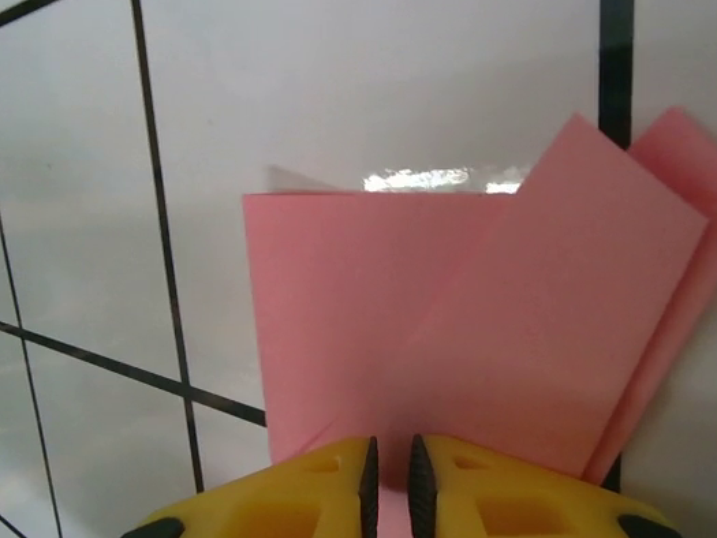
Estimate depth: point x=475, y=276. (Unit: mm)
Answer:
75
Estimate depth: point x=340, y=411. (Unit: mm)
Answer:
98
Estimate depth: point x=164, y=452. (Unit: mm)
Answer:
150
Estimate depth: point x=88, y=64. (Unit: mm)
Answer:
136
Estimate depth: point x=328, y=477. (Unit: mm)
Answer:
74
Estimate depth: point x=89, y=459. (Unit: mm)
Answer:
183
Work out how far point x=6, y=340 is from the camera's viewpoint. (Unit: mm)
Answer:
210
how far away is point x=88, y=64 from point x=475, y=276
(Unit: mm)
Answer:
115
